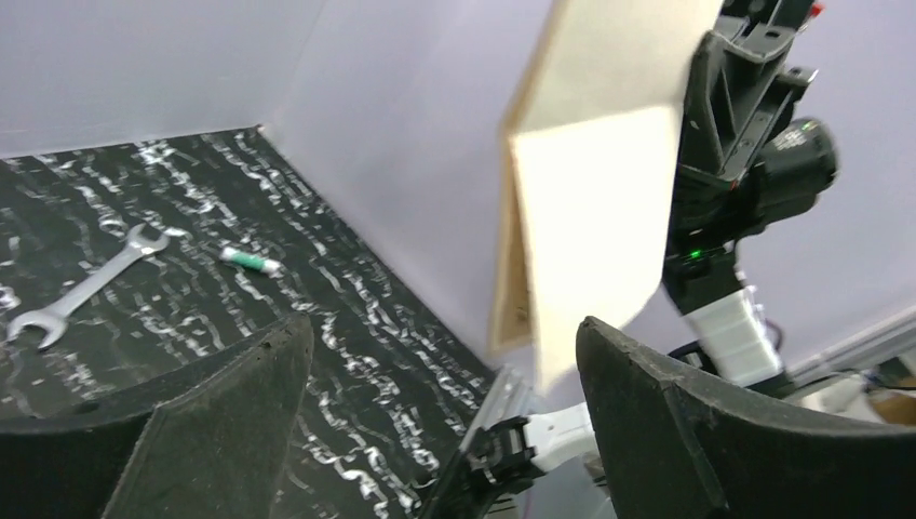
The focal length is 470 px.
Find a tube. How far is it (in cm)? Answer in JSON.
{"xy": [248, 260], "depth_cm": 71.2}
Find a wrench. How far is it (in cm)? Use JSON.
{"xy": [91, 288], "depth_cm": 54.8}
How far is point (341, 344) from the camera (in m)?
0.739
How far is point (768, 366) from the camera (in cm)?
45.7
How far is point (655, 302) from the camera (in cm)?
80.0
